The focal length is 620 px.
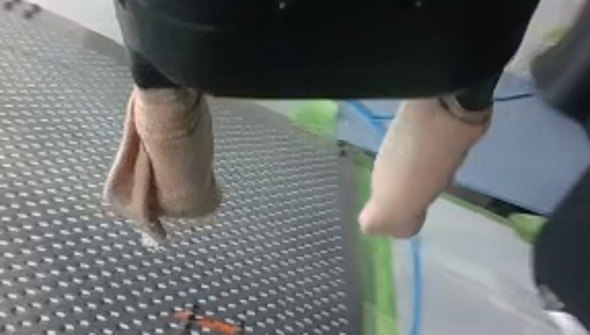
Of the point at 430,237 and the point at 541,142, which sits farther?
the point at 541,142

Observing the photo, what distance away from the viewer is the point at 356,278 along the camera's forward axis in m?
0.723

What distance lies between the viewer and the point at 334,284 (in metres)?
0.695

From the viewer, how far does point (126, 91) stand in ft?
2.703

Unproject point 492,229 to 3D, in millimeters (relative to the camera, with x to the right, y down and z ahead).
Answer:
(309, 97, 1004)

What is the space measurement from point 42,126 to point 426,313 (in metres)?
0.489

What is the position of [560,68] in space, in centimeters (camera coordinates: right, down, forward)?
(57.1, -21.3, 138.2)

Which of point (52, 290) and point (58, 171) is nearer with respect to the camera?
point (52, 290)

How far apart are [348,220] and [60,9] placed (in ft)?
1.870

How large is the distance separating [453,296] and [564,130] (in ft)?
2.173

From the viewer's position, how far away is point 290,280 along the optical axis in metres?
0.666

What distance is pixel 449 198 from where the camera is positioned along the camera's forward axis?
40.13 inches

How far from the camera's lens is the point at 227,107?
3.010ft

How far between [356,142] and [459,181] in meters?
0.180

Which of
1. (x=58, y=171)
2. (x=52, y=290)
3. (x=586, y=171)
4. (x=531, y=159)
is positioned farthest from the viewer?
(x=531, y=159)

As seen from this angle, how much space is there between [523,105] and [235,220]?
849mm

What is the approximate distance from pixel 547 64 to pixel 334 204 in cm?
84.8

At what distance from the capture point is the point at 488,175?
107.9cm

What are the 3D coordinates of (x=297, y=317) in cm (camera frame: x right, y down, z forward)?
(0.2, 14.9, 62.5)

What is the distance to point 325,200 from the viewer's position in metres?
0.832

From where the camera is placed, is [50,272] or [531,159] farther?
[531,159]

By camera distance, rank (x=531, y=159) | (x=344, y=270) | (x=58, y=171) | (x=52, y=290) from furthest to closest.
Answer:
(x=531, y=159), (x=344, y=270), (x=58, y=171), (x=52, y=290)

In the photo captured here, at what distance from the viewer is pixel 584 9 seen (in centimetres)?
141.2
